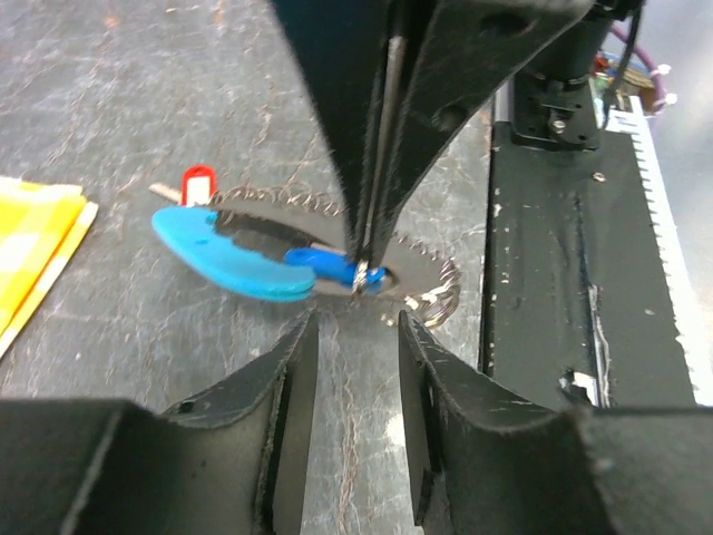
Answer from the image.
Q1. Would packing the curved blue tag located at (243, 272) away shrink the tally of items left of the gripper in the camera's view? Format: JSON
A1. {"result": "yes"}

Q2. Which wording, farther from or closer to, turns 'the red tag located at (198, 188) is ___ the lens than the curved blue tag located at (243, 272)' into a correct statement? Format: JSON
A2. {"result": "farther from"}

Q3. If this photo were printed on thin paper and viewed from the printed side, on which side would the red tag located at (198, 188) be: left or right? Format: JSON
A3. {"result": "left"}

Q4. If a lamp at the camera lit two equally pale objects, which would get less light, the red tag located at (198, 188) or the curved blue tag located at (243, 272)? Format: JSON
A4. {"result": "the red tag"}

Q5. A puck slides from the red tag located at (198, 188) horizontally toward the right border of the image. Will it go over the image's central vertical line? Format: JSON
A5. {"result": "yes"}

